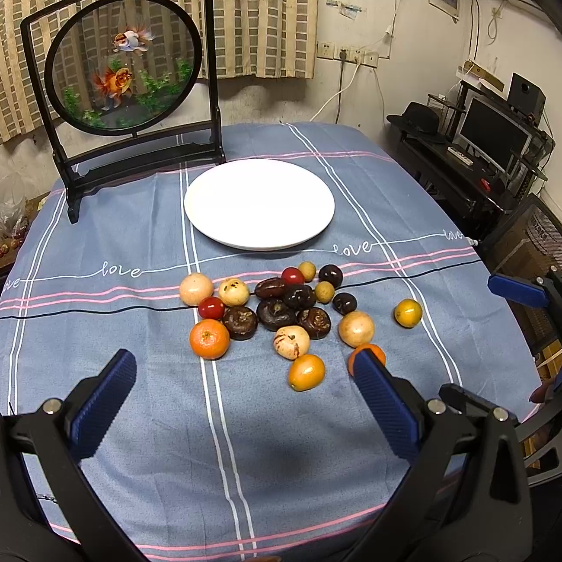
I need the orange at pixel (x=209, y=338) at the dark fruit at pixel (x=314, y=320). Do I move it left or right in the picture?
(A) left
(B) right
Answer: (B) right
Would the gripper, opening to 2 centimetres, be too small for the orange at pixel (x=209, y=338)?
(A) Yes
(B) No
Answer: (A) Yes
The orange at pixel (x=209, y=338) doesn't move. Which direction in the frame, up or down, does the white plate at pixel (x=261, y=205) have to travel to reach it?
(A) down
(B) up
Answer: (A) down
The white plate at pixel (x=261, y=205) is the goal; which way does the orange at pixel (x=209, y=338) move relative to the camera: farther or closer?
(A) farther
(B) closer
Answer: (A) farther
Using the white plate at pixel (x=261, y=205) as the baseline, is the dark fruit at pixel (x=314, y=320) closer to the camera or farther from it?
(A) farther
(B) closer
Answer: (B) closer
